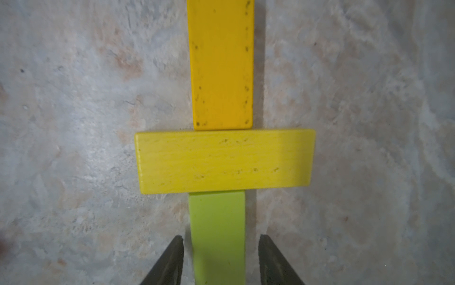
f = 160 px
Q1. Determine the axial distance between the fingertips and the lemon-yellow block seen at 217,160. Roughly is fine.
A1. 1 cm

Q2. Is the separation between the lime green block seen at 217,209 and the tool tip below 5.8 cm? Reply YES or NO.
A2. YES

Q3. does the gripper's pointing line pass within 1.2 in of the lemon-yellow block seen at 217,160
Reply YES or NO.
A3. NO

